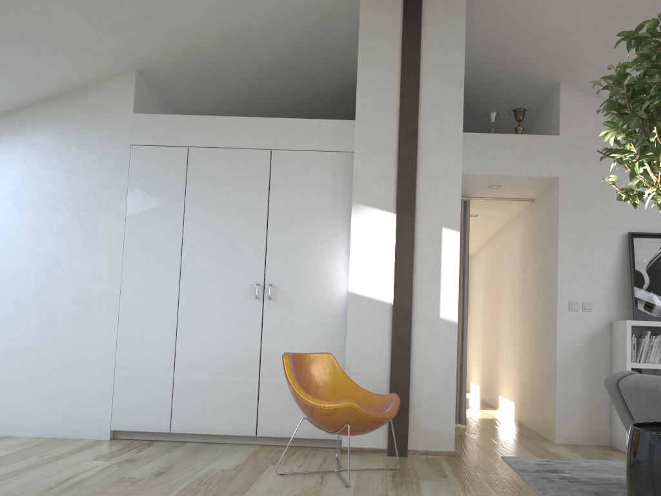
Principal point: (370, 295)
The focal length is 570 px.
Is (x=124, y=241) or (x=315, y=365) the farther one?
(x=124, y=241)

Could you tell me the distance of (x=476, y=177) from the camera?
515 centimetres

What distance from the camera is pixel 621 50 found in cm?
433

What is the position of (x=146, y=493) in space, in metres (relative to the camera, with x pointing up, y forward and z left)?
(-1.00, 2.90, 1.13)

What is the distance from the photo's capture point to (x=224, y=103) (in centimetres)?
548

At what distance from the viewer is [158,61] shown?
14.7 feet

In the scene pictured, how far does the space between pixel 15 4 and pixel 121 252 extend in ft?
5.61

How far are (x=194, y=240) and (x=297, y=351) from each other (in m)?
1.16

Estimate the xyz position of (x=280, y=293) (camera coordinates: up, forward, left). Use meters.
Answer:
(0.02, 4.32, 0.68)

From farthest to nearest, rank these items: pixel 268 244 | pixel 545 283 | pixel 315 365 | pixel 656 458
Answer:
1. pixel 545 283
2. pixel 268 244
3. pixel 315 365
4. pixel 656 458

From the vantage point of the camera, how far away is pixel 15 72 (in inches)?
158

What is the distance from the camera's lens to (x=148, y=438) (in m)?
4.31

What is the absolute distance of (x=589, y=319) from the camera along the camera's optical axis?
4.92 meters

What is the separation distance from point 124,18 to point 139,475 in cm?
298

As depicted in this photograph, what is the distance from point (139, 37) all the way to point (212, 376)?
251 cm

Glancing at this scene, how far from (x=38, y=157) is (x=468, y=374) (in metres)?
7.07

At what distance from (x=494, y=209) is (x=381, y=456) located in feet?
11.0

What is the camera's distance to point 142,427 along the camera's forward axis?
14.0ft

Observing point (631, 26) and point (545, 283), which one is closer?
point (631, 26)

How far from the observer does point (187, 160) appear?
4.42 meters

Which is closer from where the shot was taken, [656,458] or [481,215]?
[656,458]

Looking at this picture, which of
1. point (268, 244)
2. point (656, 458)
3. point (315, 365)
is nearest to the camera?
point (656, 458)

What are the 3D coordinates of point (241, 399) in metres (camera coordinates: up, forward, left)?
(-0.77, 4.26, 0.96)
